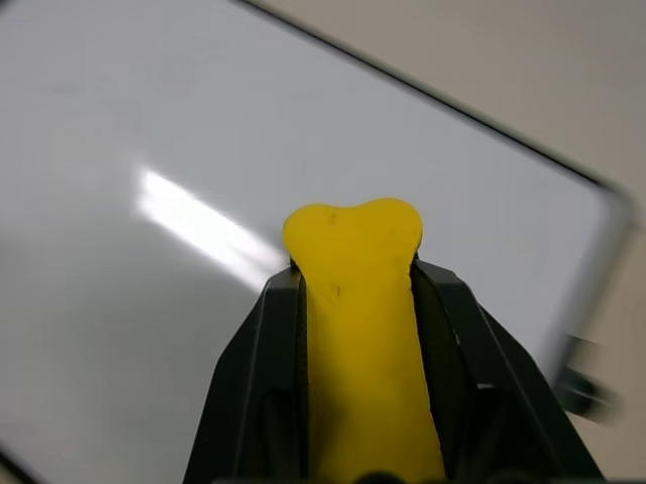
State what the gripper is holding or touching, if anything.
The black jaws appear to be holding a yellow piece with a two-lobed, bone-like end.

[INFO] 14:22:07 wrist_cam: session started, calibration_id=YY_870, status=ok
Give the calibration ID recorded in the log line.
The calibration ID is YY_870.

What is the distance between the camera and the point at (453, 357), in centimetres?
6.8 centimetres

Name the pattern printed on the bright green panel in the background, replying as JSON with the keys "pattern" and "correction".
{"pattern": null, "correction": "The panel is whitish grey rather than bright green, and no printed pattern is visible on it, only a bright reflection."}

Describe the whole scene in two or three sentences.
A yellow piece with a rounded, two-lobed end stands between black gripper jaws at the bottom of the view. Behind it is a blurry, glossy whitish-grey panel with a bright streak of reflected light. A beige surface shows beyond the panel's dark edge, with a blurry black fitting at the right.

